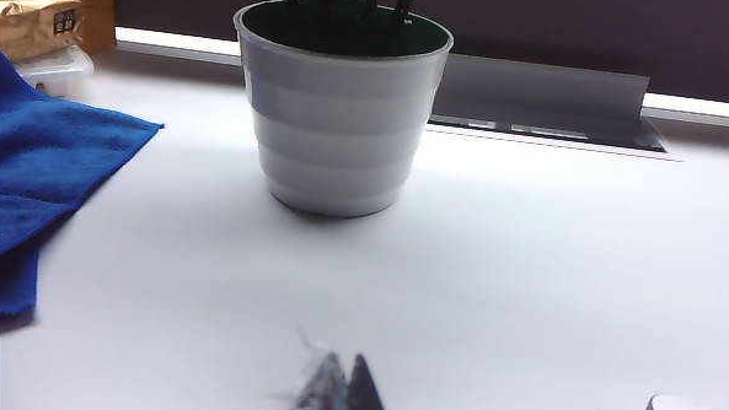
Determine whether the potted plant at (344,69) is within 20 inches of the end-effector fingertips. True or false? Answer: True.
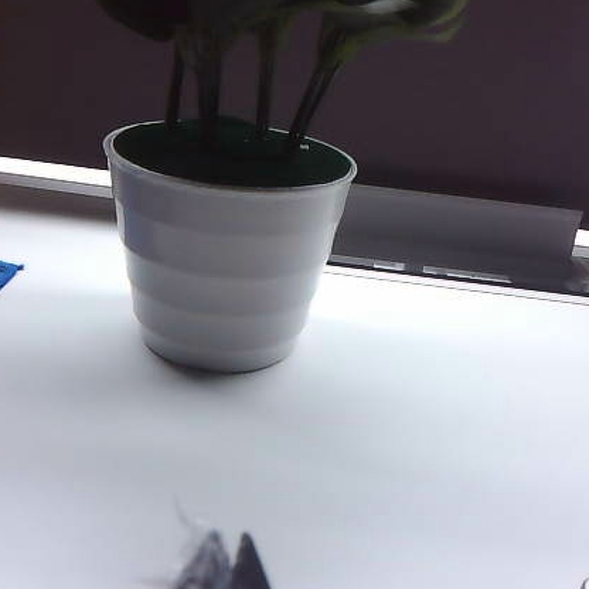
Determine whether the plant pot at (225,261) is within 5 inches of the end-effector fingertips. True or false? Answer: False.
